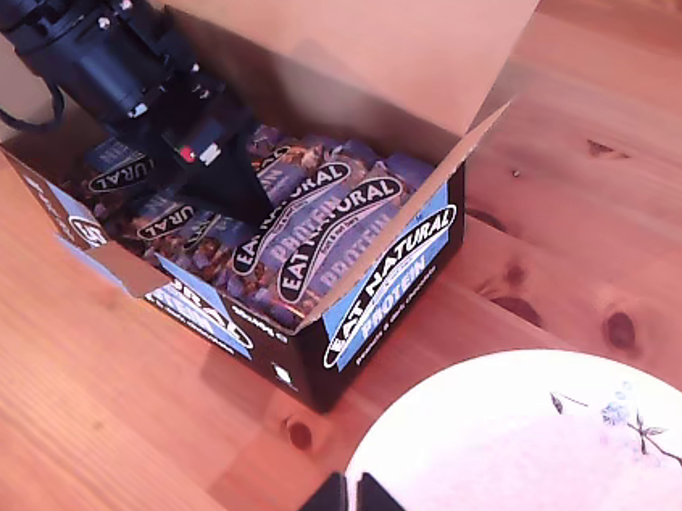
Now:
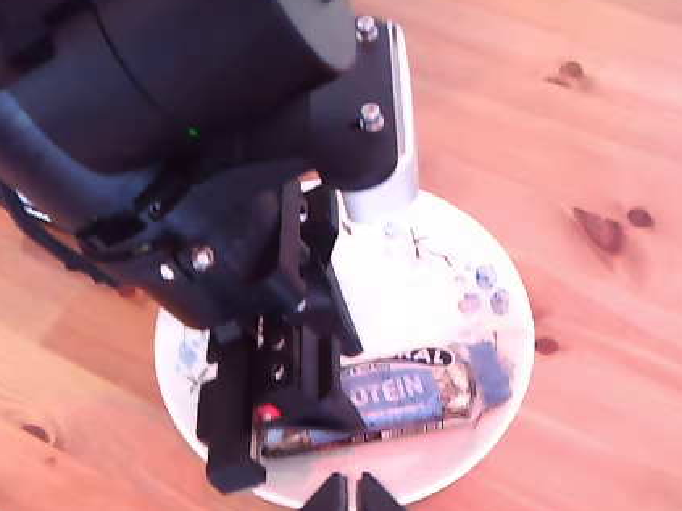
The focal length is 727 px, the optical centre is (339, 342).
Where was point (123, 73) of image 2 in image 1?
moved
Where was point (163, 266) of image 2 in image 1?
moved
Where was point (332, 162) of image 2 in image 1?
moved
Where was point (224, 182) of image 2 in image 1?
moved
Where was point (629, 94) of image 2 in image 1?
out of view
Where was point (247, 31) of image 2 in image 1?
moved
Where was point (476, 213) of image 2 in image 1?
out of view
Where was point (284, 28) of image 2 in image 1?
moved
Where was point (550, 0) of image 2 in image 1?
out of view
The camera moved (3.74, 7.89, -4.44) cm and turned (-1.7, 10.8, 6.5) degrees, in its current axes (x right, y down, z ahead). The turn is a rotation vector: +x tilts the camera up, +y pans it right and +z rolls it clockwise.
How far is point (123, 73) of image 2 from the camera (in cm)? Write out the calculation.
Match in image 1: it moved, so can't triangulate
Depth ≈ 17.1 cm
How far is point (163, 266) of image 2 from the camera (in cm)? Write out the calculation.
Match in image 1: it moved, so can't triangulate
Depth ≈ 22.5 cm
